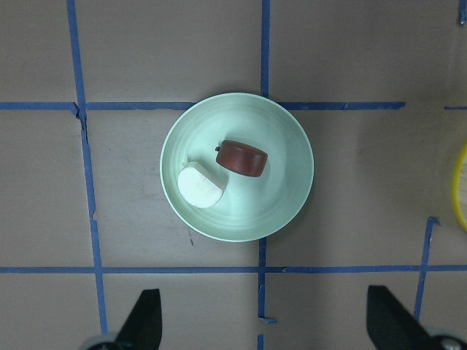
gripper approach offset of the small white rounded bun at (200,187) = 28 cm
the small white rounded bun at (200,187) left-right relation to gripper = Left
